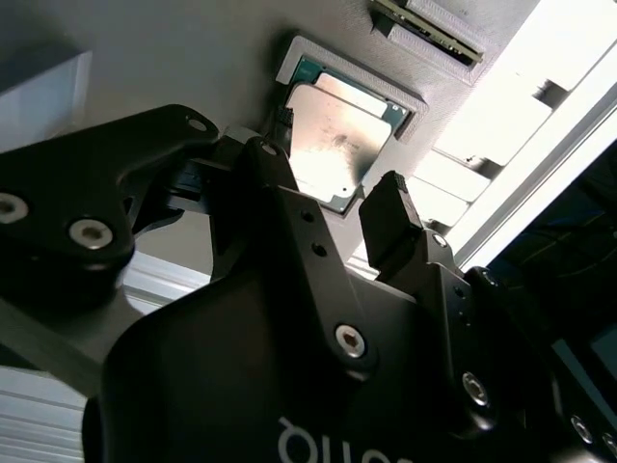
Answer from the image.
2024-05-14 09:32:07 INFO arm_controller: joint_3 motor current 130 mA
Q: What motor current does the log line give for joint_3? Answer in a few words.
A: 130 mA
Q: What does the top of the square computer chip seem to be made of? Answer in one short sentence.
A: It seems to be made of metal.
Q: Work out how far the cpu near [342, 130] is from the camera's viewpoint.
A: 5.9 inches
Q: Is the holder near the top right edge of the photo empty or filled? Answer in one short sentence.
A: It is filled, with a thin green circuit board in it.
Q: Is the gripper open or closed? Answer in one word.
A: Open
